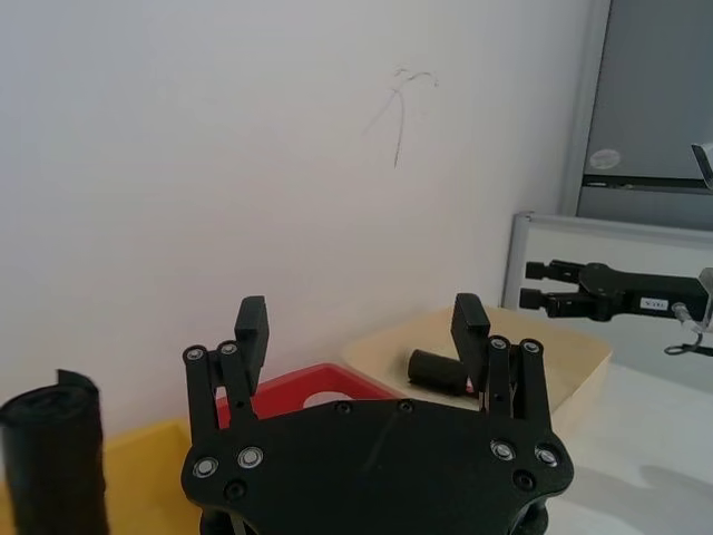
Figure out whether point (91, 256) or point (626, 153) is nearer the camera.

point (91, 256)

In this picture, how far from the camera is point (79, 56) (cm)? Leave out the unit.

33.6

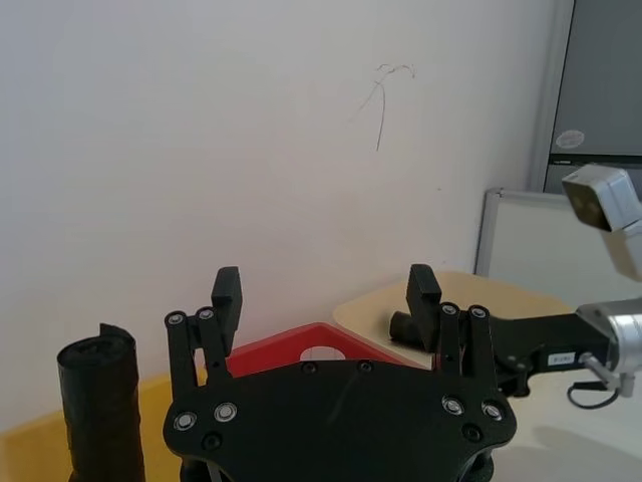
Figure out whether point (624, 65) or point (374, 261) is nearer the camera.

point (374, 261)

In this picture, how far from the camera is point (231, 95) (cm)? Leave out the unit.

46.3

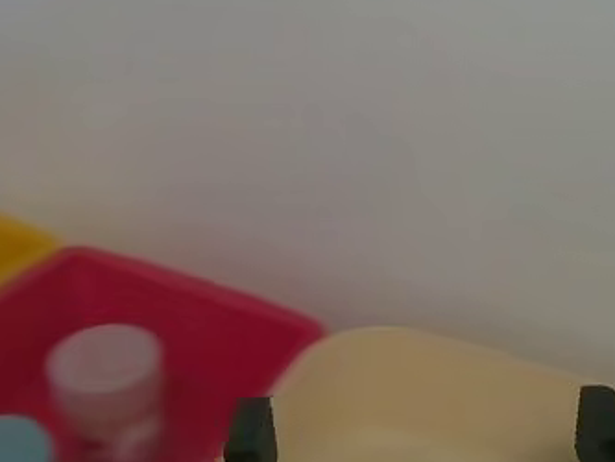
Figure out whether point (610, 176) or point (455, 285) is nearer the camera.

point (610, 176)

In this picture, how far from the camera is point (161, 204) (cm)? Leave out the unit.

49.2

